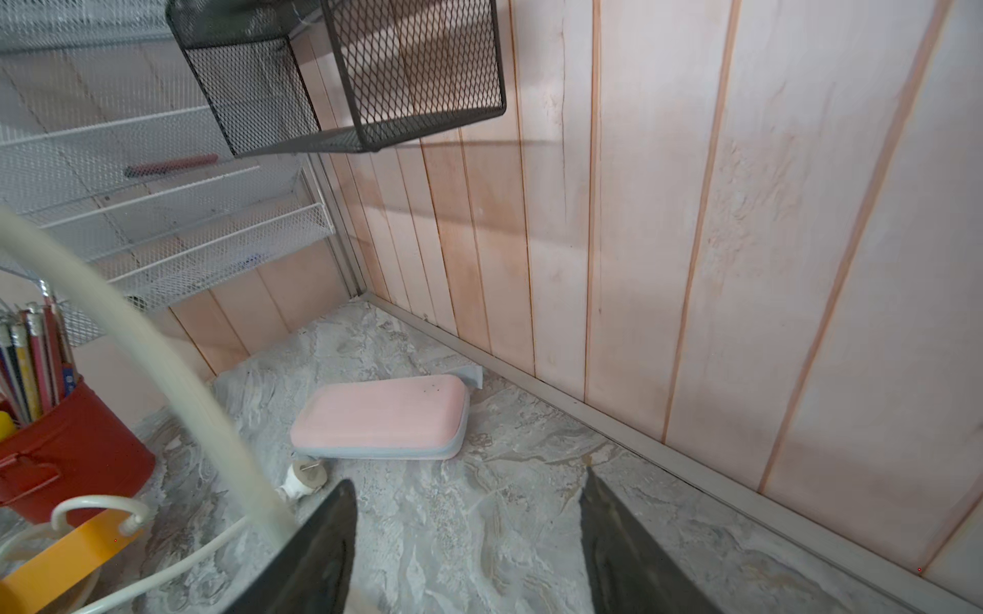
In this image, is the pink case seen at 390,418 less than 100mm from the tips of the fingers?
No
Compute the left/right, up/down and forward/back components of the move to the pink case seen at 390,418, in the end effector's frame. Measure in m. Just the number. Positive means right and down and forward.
-0.077, 0.144, 0.177
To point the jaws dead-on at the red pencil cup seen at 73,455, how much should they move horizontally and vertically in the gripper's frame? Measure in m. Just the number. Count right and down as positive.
-0.365, 0.168
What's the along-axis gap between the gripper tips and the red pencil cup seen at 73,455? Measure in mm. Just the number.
155
